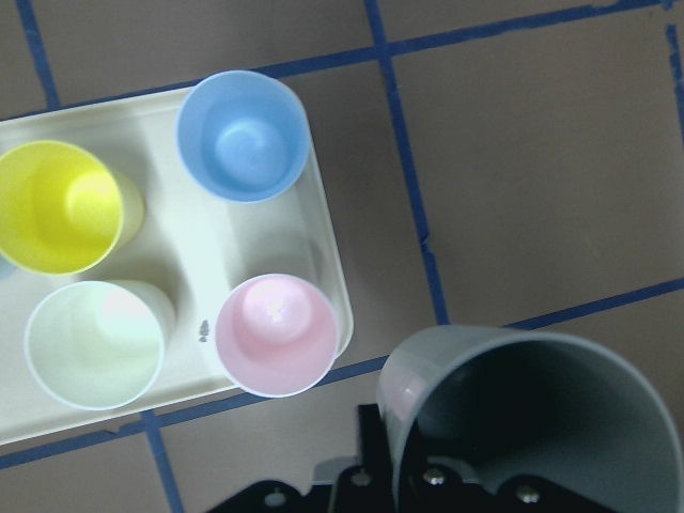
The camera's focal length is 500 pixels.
| pixel (140, 224) depth from viewpoint | 0.353 m. |
| pink cup (x, y) | (276, 333) |
| farthest of pixel (53, 210) and pixel (220, 409) | Pixel (220, 409). |
